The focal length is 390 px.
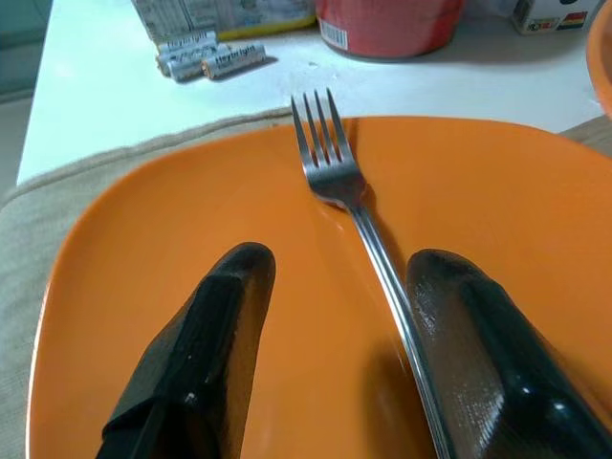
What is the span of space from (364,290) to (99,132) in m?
0.20

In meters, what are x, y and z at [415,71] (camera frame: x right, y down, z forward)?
(0.074, -0.112, 0.266)

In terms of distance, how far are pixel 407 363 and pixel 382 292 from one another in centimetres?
2.7

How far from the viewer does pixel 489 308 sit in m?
0.07

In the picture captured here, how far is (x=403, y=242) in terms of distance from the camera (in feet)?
0.51

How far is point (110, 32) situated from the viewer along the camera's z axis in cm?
33.1

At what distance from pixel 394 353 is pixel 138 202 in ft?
0.42

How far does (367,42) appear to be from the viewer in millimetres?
268

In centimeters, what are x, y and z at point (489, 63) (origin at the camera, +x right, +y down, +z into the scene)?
(12.6, -11.8, 26.6)

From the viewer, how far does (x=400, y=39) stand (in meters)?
0.26

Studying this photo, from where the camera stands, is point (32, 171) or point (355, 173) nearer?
point (355, 173)

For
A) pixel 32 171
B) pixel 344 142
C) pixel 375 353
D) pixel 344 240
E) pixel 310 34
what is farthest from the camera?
pixel 310 34

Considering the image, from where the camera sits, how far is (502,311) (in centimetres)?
6.9

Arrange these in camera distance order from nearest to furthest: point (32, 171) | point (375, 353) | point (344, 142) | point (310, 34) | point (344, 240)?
point (375, 353)
point (344, 240)
point (344, 142)
point (32, 171)
point (310, 34)

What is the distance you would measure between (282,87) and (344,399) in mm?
209

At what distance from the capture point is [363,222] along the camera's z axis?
16.0 centimetres

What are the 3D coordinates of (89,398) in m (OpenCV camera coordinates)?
(-0.070, 0.053, 0.124)

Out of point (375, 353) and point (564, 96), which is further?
point (564, 96)

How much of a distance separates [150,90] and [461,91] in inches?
8.34

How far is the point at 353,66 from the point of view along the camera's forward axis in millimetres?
276

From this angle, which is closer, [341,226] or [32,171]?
[341,226]

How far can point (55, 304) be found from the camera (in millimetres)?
143

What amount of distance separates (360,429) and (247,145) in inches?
5.42
